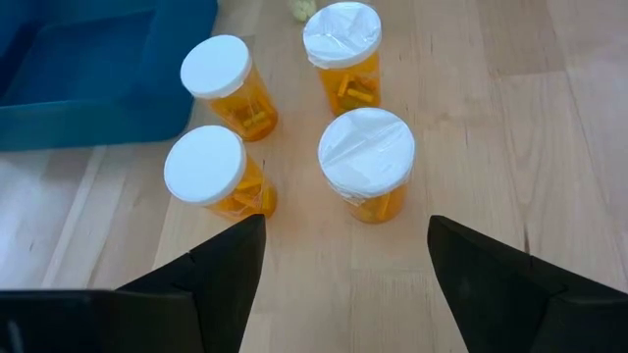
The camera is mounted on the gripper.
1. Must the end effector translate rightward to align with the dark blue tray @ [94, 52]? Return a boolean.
False
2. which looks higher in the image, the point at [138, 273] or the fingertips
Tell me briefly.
In the image, the fingertips appear higher than the point at [138, 273].
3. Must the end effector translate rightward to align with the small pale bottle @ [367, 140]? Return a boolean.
True
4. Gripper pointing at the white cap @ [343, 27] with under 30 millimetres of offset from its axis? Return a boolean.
False
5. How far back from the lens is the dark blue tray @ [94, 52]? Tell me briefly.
342 millimetres or so.
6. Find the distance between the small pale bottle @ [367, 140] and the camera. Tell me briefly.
149 millimetres, roughly.
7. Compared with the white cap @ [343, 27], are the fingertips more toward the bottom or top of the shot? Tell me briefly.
The fingertips are nearer the bottom of the shot than the white cap @ [343, 27].
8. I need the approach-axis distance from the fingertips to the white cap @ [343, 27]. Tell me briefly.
Roughly 106 millimetres ahead of the tips.
